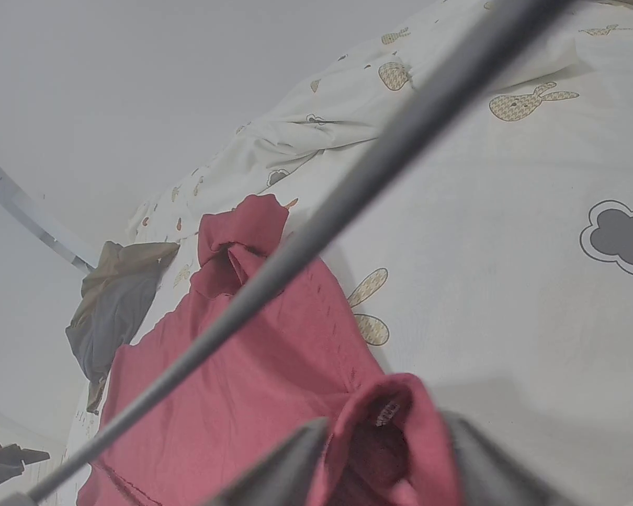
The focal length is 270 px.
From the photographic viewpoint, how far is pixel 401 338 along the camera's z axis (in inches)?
5.38

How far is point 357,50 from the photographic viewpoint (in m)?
0.657

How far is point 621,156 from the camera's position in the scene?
3.86 inches

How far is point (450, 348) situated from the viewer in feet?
0.375

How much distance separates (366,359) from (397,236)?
0.294ft

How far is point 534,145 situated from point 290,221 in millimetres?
254

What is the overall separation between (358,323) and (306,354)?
6.5 cm

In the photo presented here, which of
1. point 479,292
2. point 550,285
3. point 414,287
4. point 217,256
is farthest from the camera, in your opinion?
point 217,256

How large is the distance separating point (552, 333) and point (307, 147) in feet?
1.332

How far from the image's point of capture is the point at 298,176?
1.393 feet

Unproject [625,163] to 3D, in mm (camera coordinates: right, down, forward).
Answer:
(181, -64, 94)

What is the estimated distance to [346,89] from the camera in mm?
339

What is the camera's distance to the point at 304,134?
15.78 inches

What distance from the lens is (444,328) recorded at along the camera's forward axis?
12.3cm

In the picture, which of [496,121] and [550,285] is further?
[496,121]

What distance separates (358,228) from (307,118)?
0.245 metres

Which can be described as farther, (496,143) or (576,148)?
(496,143)

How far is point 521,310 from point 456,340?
35 mm

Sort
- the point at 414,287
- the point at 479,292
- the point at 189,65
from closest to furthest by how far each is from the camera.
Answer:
the point at 479,292 → the point at 414,287 → the point at 189,65

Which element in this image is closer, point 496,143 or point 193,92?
point 496,143

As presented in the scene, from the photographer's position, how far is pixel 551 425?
0.211 ft

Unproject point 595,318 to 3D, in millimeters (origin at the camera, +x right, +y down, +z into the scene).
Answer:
(115, 25, 73)

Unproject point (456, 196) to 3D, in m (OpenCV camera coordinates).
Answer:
(0.097, -0.042, 0.174)
